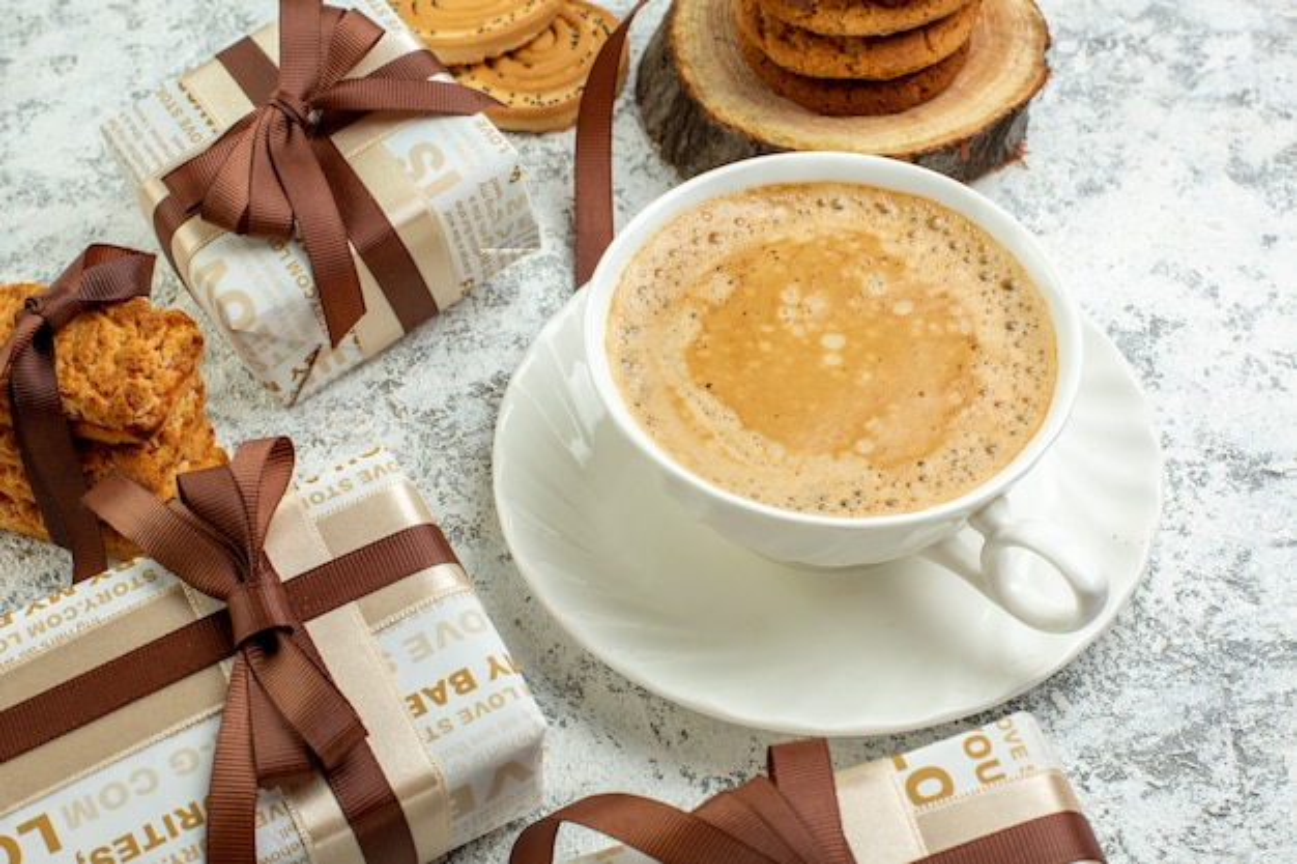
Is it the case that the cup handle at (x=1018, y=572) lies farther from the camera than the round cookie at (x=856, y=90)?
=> no
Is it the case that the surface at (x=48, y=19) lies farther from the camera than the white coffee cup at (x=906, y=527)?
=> yes
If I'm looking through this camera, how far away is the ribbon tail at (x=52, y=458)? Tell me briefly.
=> 55.0cm or so.
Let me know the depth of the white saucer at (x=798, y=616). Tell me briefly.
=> 53.6cm from the camera.
